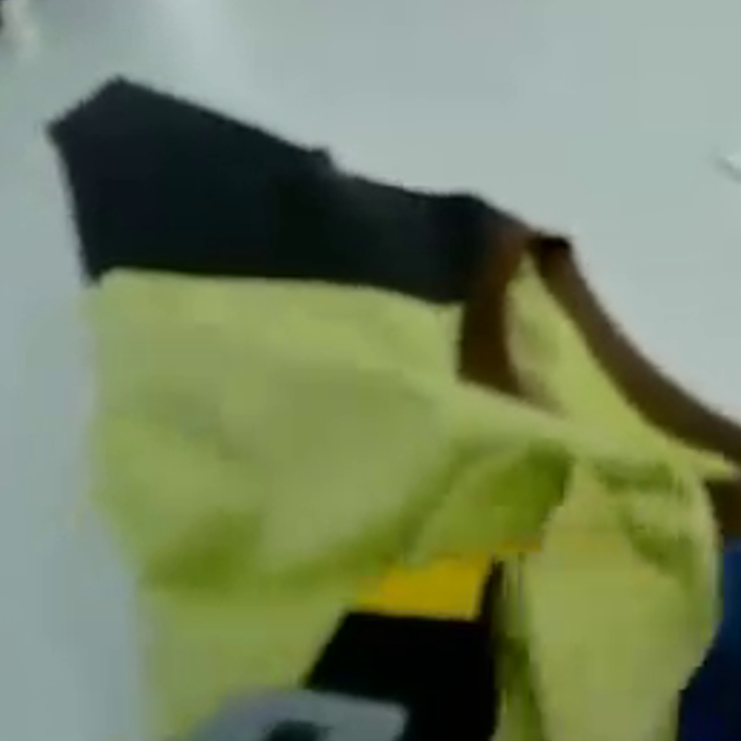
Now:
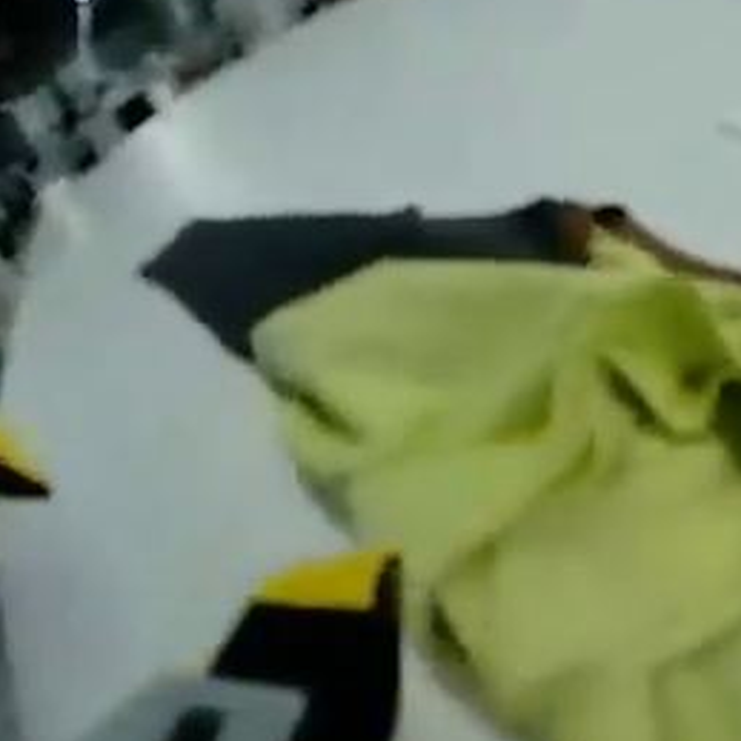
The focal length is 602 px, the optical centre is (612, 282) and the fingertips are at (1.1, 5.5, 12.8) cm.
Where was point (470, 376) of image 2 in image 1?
[296, 485]
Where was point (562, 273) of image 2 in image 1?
[443, 378]
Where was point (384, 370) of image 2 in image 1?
[195, 439]
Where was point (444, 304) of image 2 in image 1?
[282, 378]
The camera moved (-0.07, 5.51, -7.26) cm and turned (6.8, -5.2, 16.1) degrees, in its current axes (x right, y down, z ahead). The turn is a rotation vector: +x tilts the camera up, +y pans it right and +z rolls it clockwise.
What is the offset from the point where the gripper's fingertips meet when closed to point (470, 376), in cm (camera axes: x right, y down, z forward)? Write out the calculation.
Match in image 1: (296, 485)
Lens distortion: too large to triangulate
Depth by eye ≈ 20.9 cm
Right of the camera ≈ -5.1 cm
Down from the camera ≈ 3.3 cm
From the fingertips = (right, down, depth) − fingertips = (-5.1, 3.3, 20.9) − (1.1, 5.5, 12.8) = (-6.2, -2.2, 8.1) cm
Between the fingers? no
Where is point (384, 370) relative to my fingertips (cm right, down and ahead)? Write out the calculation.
Match in image 1: (195, 439)
Lens distortion: too large to triangulate
Depth by eye ≈ 20.9 cm
Right of the camera ≈ -8.4 cm
Down from the camera ≈ 3.2 cm
From the fingertips = (right, down, depth) − fingertips = (-8.4, 3.2, 20.9) − (1.1, 5.5, 12.8) = (-9.5, -2.3, 8.1) cm
Between the fingers? no
